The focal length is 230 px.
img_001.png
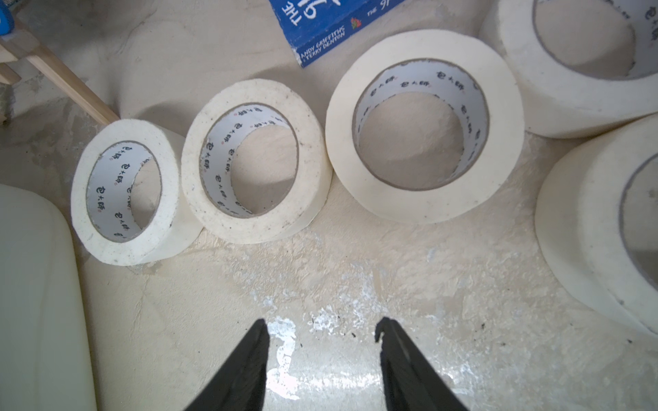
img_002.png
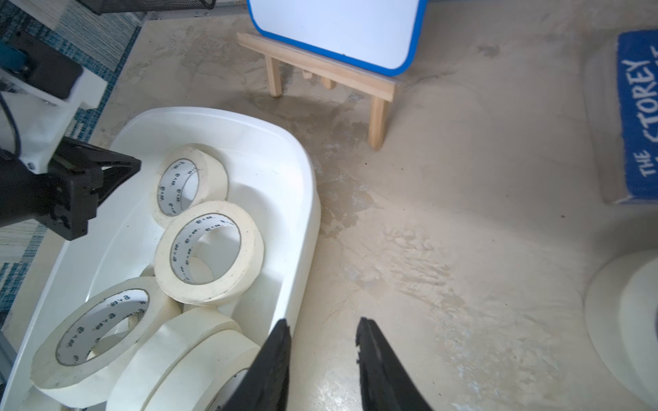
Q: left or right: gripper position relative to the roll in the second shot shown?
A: Right.
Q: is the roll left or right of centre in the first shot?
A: Right.
